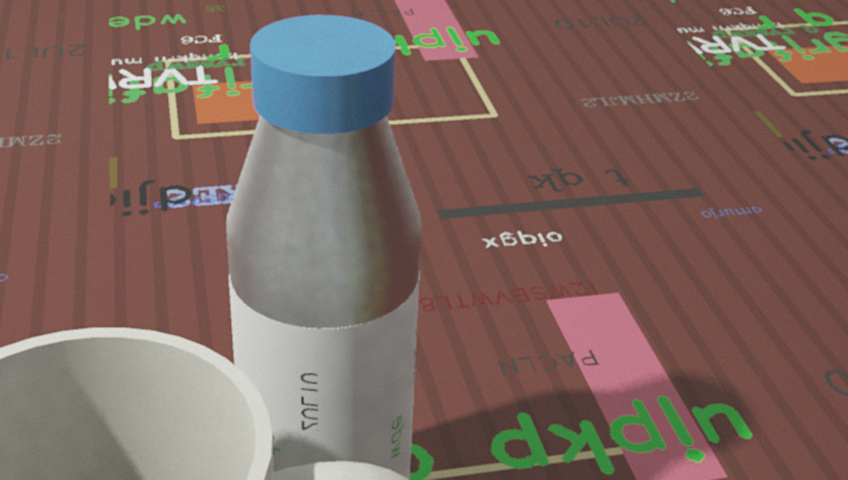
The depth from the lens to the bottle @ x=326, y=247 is 0.248 m.
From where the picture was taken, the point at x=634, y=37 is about 0.603 m away.
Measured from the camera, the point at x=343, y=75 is 0.232 m away.
